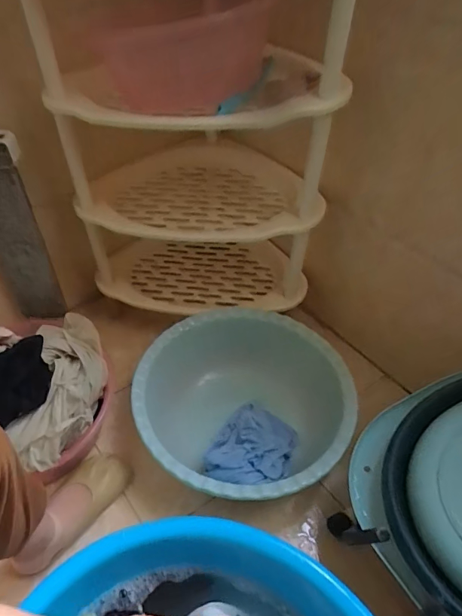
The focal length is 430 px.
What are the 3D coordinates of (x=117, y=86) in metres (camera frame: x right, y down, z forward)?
(-0.182, -0.346, 0.691)

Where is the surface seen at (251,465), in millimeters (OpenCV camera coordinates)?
(31, 261, 687)

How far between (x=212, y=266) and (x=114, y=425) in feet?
1.43

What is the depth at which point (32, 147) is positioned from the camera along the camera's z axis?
761 millimetres

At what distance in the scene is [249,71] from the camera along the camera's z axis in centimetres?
71.6

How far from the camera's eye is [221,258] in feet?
3.43

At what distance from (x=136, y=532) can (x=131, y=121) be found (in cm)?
56.8

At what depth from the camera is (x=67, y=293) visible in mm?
1047

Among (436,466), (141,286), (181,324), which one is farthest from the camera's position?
(141,286)

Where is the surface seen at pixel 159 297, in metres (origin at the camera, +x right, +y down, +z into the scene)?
(-0.165, -0.020, 0.955)

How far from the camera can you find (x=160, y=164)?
0.92 meters

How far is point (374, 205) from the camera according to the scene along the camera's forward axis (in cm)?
80.9

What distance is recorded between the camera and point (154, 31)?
0.54 meters

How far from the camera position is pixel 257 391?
83.8 centimetres

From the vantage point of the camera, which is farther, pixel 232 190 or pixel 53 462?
pixel 232 190

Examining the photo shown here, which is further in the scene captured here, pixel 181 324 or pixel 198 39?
pixel 181 324

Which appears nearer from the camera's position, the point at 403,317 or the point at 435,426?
the point at 435,426

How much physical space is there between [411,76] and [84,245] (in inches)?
26.51

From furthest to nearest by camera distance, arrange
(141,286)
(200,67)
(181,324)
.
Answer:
(141,286), (181,324), (200,67)

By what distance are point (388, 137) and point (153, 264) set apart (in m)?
0.56

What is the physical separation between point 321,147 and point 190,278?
1.371 ft

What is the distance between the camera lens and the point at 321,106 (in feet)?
2.07

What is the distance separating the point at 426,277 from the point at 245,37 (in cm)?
50.1
